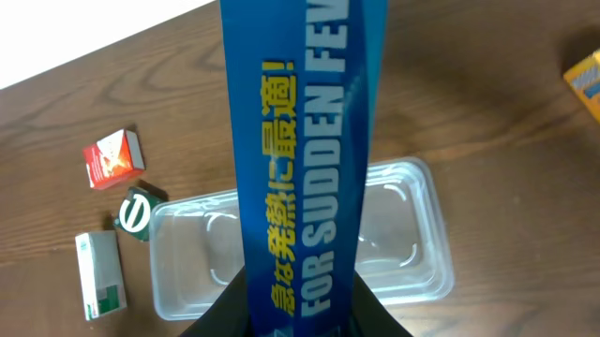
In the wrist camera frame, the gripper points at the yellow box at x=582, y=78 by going up.
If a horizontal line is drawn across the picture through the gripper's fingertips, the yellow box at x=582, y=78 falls above it.
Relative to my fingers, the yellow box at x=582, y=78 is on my right.
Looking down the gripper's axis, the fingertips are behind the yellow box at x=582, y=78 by 26.6 centimetres.
